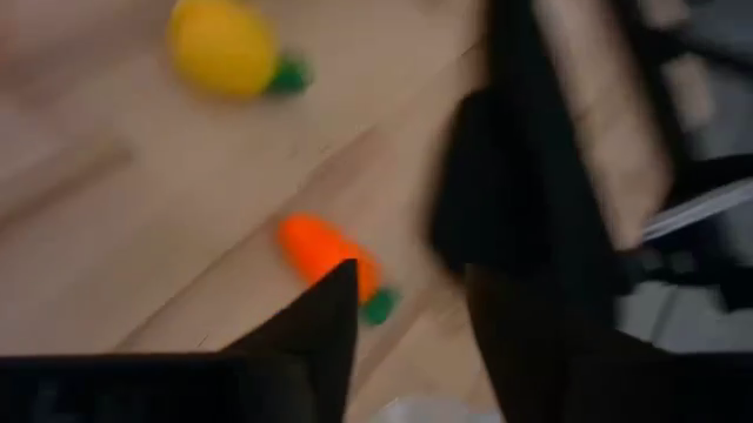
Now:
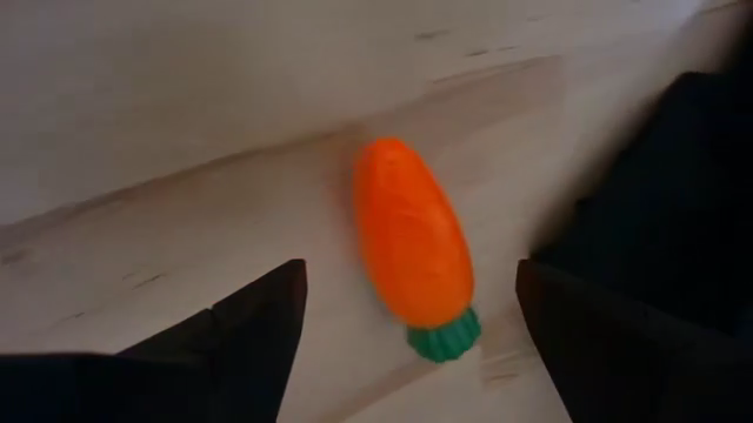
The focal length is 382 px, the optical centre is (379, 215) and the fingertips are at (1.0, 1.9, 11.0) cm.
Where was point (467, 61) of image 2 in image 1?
[321, 156]
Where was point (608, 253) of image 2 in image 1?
[467, 220]
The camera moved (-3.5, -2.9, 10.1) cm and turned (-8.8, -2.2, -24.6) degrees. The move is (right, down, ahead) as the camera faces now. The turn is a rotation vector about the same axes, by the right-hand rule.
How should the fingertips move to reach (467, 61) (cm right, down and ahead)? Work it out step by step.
Match in image 1: (321, 156)
Lens distortion: small
Corrected for the turn = (321, 156) rotated by (8.8, 2.2, 24.6) degrees = (377, 79)
Shift in x = 377 - 467 = -90 px
Pixels from centre = 377 - 379 = -2 px
Depth = (focal length × move right - pixels from centre × move ahead) / shift = (382 × (-3.5) - (-2) × 10.1) / (-90) = (-1337 - (-20.2)) / (-90) = -1316.8 / (-90) = 14.6 cm
Right of the camera = (x - centre x) × depth / focal length = (467 - 379) × 14.6 / 382 = 3.4 cm
Down from the camera = (y - centre y) × depth / focal length = (61 - 215) × 14.6 / 382 = -5.9 cm
From the fingertips = (right, down, depth) - fingertips = (3.4, -5.9, 14.6) - (1.0, 1.9, 11.0) = (2.4, -7.8, 3.6) cm
Between the fingers? no
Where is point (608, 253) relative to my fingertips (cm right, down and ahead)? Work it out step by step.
Match in image 1: (467, 220)
Lens distortion: small
Corrected for the turn = (467, 220) rotated by (8.8, 2.2, 24.6) degrees = (485, 203)
Shift in x = 485 - 608 = -123 px
Pixels from centre = 485 - 379 = 106 px
Depth = (focal length × move right - pixels from centre × move ahead) / shift = (382 × (-3.5) - 106 × 10.1) / (-123) = (-1337 - 1070.6) / (-123) = -2407.6 / (-123) = 19.6 cm
Right of the camera ≈ 11.9 cm
Down from the camera ≈ 2.0 cm
From the fingertips = (right, down, depth) - fingertips = (11.9, 2.0, 19.6) - (1.0, 1.9, 11.0) = (10.9, 0.1, 8.6) cm
Between the fingers? no
